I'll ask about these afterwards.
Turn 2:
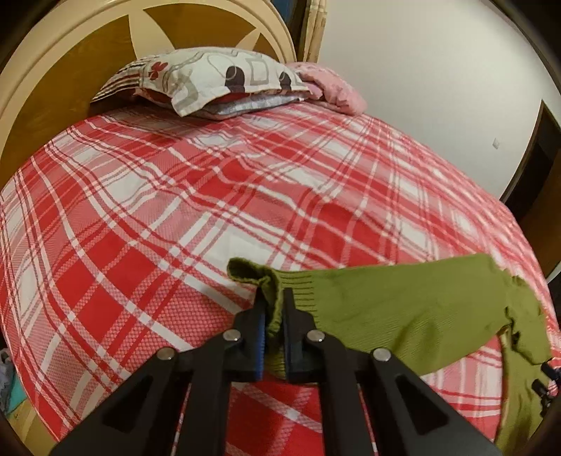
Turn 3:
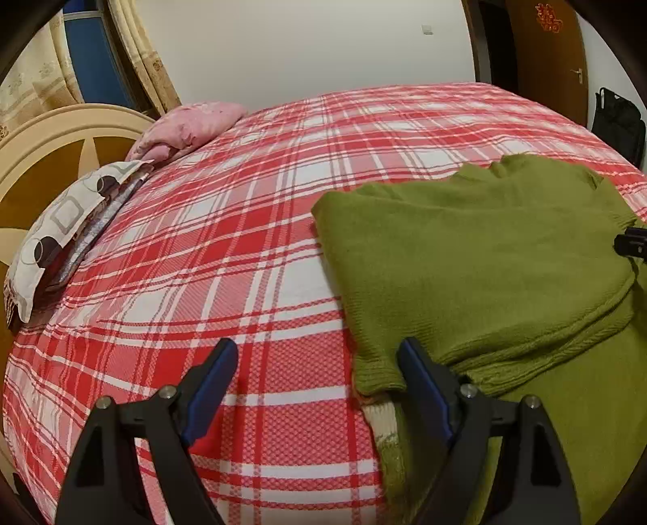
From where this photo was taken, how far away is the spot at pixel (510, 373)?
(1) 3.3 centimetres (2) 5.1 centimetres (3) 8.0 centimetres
(3)
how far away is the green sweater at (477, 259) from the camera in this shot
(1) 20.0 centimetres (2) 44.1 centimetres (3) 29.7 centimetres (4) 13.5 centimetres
(4)
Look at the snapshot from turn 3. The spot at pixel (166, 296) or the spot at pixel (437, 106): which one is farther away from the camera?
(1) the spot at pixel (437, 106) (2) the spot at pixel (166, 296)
(1)
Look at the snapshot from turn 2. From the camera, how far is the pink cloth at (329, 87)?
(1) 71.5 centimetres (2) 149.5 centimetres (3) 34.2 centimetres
(1)
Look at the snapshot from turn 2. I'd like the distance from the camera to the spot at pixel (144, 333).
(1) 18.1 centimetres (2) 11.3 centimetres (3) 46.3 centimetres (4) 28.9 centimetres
(2)
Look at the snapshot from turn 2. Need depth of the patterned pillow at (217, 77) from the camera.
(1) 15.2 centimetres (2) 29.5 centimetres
(2)
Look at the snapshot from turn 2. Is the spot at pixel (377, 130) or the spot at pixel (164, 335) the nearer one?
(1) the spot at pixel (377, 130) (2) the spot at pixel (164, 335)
(2)
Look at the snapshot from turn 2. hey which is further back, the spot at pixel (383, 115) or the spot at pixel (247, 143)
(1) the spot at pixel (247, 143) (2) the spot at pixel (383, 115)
(2)
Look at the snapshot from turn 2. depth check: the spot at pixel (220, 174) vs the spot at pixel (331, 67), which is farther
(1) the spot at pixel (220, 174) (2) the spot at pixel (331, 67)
(2)
